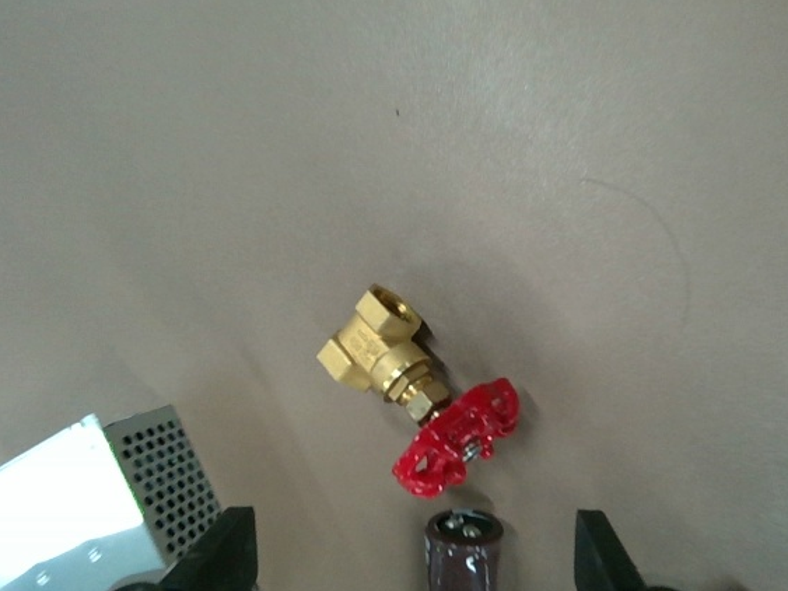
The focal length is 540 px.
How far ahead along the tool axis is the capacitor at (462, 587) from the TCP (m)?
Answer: 0.033 m
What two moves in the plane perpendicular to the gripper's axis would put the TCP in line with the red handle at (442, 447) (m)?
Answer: right: 0.008 m, up: 0.026 m
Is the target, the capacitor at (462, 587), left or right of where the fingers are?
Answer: right
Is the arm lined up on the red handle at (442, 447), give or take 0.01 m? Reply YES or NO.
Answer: NO
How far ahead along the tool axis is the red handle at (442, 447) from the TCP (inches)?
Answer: 0.3 in
